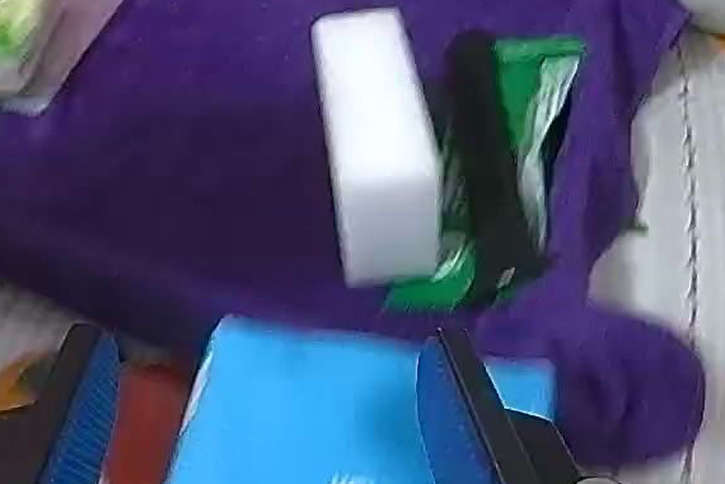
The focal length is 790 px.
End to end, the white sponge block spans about 9.3 centimetres.
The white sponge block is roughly 3.2 centimetres across.
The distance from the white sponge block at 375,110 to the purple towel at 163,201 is 9.5 centimetres.
